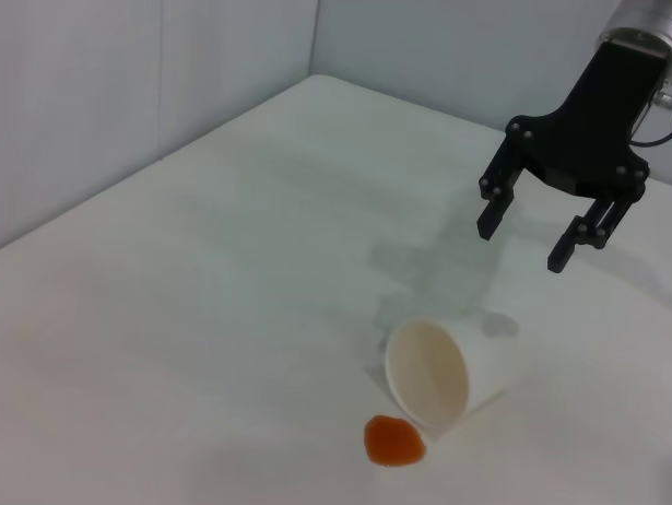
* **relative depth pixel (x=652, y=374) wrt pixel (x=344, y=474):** 5.5 inches.
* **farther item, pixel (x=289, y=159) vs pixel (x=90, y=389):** Pixel (x=289, y=159).
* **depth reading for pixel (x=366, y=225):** 25.2 inches.
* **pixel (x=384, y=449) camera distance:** 16.3 inches.
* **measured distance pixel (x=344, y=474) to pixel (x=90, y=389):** 6.4 inches.
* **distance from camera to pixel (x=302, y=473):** 15.3 inches.
